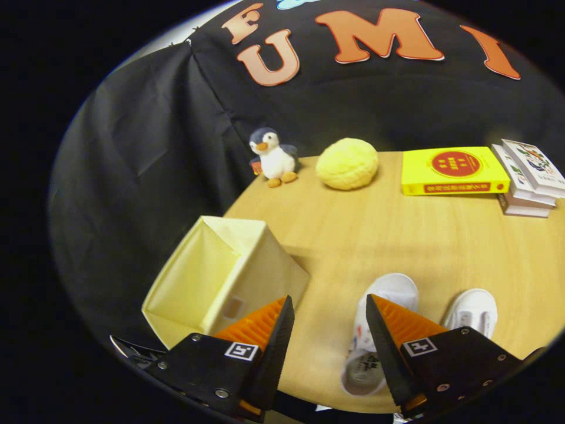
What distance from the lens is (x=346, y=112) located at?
588 millimetres

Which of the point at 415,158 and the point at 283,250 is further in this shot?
the point at 415,158

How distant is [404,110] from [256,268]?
0.654 metres

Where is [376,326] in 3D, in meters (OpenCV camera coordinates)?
(0.054, 0.083, 0.089)

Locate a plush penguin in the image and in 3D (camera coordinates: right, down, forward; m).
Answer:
(273, 156), at (-0.033, -0.200, 0.589)

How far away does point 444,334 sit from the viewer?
47 millimetres

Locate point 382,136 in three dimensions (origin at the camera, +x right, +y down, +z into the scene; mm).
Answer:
(337, -315, 573)

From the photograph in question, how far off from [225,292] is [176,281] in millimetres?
189

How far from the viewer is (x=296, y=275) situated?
0.308m

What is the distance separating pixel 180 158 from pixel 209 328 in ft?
3.133

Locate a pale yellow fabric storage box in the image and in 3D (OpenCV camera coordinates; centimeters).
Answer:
[225, 271], at (-13.6, 15.1, 41.3)

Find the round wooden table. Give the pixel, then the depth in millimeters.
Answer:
(414, 235), 296 millimeters

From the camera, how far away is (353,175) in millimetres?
413

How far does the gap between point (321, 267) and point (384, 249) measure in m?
0.125

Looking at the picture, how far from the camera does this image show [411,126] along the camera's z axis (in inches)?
18.67

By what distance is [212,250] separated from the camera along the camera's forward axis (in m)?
0.387

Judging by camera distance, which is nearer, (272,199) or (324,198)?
(324,198)

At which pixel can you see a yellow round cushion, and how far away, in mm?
(348, 164), 408 mm

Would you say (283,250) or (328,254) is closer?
(283,250)

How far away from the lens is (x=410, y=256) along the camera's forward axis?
0.274m

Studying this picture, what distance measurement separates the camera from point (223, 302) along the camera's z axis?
0.187m

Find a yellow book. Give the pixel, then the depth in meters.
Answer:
(452,171), 0.292 meters
